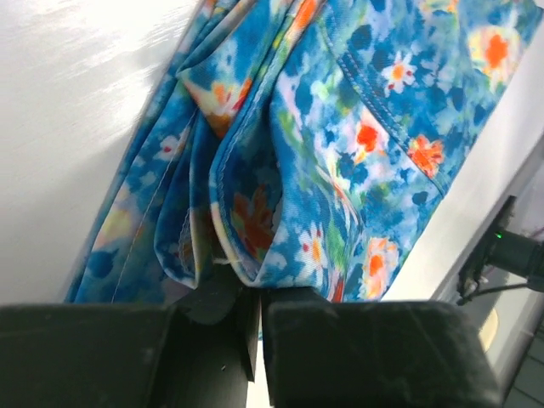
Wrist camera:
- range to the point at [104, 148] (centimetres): 9.1
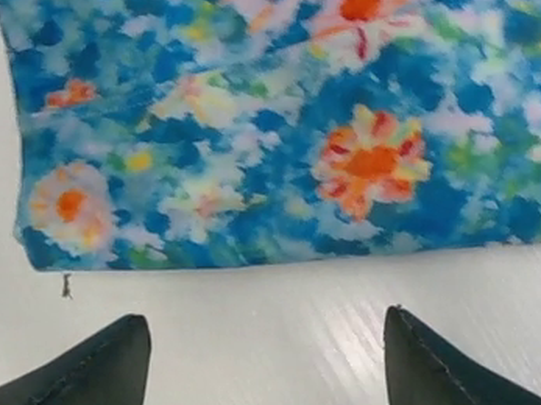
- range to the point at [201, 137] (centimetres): 24.1
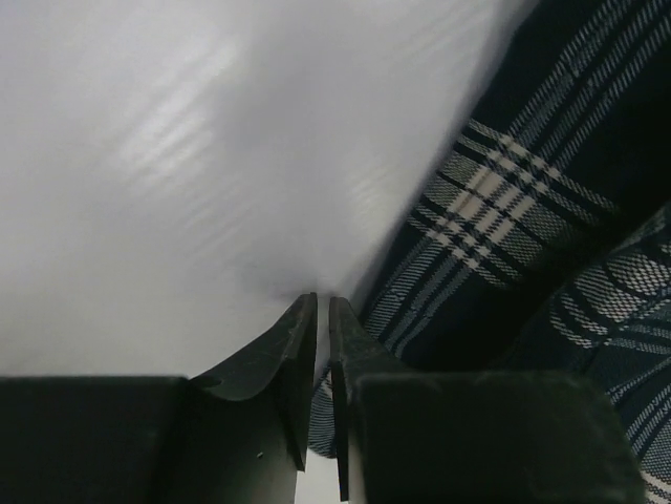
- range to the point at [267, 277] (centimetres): 14.6
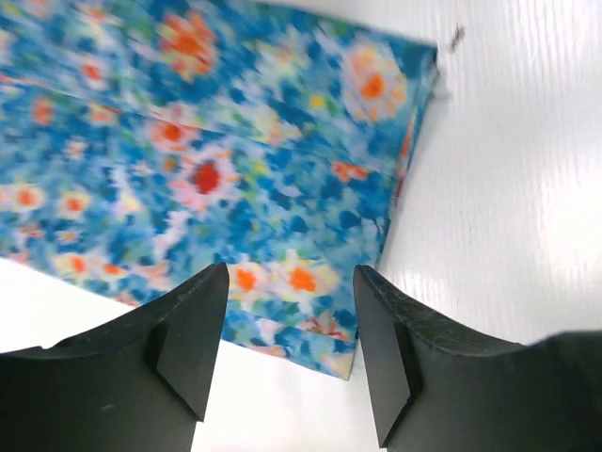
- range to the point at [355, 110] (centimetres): 20.2
